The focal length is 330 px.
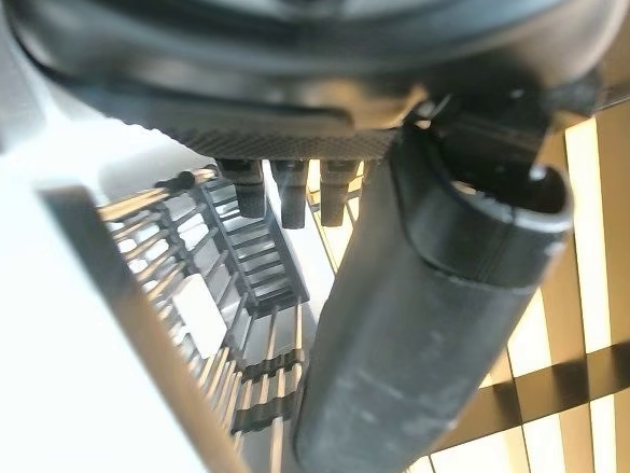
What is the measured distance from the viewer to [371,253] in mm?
61

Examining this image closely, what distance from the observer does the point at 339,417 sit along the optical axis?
0.073 meters

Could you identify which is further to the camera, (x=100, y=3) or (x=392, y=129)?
(x=392, y=129)

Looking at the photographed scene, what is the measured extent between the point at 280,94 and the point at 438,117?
2.6cm

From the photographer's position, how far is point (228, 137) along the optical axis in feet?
0.213

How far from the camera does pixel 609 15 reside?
4.0 cm

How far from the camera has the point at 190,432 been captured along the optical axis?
0.241ft

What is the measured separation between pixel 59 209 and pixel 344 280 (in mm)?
57

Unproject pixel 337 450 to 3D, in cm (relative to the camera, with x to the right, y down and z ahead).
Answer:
(0.5, 5.2, 7.8)

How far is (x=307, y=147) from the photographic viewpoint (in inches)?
3.01

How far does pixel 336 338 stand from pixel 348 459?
3.4 centimetres

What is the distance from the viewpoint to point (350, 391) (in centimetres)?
6.8

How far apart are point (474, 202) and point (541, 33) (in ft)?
0.073

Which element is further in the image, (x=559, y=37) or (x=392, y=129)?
(x=392, y=129)

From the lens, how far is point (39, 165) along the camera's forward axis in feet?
0.222

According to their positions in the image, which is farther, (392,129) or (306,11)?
(392,129)

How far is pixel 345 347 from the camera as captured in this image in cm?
6.6

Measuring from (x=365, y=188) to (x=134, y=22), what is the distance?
0.043 metres

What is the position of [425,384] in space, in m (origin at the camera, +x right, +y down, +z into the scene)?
(0.022, 0.029, 0.062)

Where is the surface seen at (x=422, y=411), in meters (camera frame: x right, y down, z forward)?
(0.022, 0.036, 0.065)

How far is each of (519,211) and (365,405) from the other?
0.049 metres
